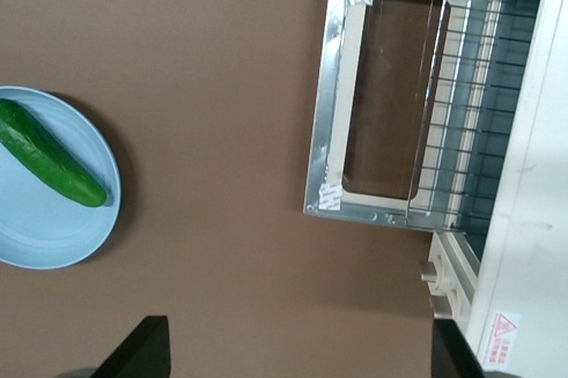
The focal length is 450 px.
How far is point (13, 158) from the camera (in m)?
0.537
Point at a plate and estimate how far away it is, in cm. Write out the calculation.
Pixel: (16, 220)
Opposite edges: (41, 91), (41, 268)
Span in pixels = 268 - 91 = 177 px
Real span ≈ 22.2 cm
Depth = focal length * real span / span in pixels = 450 * 22.2 / 177 = 56.4 cm
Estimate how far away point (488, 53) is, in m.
0.464
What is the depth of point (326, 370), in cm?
61.7
